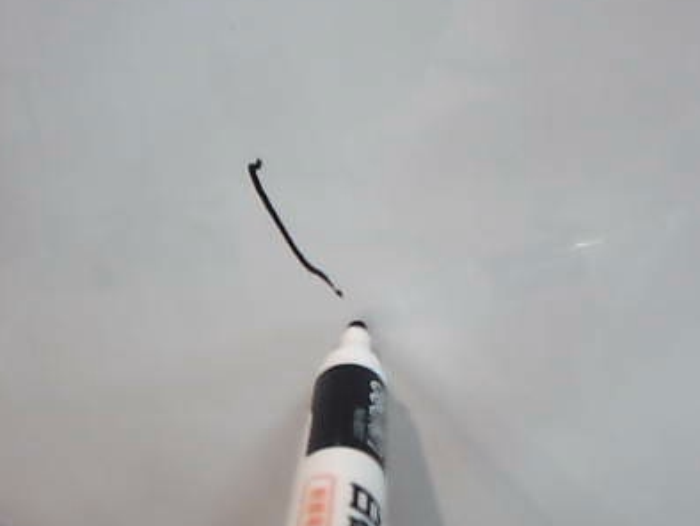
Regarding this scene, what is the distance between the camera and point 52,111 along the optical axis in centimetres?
22.9

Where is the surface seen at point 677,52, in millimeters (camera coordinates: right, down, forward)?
(52, -33, 128)

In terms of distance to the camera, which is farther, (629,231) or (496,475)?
(496,475)

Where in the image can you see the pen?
(342, 500)

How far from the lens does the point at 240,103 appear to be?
7.37 inches

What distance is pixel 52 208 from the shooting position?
0.806 ft

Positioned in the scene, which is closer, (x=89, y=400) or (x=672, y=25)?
(x=672, y=25)

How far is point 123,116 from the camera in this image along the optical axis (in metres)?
0.21

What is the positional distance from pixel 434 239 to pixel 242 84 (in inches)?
2.22

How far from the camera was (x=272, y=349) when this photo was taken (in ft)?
0.69

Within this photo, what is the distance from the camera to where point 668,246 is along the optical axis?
0.14 meters

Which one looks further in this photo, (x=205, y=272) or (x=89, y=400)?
(x=89, y=400)

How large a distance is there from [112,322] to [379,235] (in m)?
0.11

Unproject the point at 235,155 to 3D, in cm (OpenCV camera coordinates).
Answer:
(-2.7, -2.5, 19.4)

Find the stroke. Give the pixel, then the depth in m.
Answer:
[281, 228], 0.193 m

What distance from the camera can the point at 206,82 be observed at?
0.625 ft

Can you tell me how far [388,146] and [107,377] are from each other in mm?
140

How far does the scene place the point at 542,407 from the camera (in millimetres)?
166
